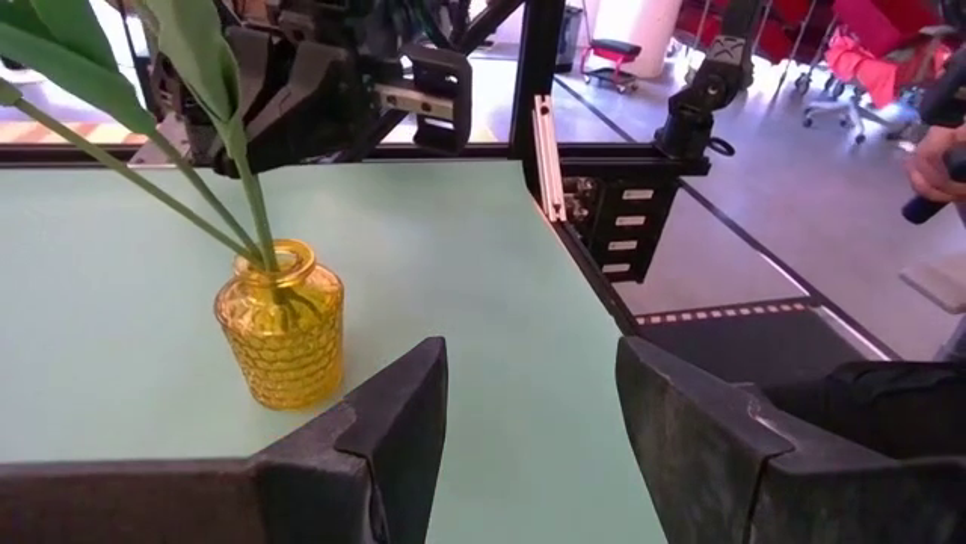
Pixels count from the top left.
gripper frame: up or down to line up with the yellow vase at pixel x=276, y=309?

To aim directly at the yellow vase at pixel x=276, y=309, the end effector must shift, in its own frame, down.

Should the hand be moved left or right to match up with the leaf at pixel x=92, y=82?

The answer is left.

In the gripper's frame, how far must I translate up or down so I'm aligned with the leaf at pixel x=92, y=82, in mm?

In the end effector's frame, the vertical correction needed to align with the leaf at pixel x=92, y=82 is 61mm up.

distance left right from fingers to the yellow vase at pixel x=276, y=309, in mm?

130mm to the left to line up with the yellow vase at pixel x=276, y=309.

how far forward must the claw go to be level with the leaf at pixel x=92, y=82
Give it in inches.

Looks like 2.8in.

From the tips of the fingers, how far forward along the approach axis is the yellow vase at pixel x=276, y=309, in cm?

15.6cm forward.

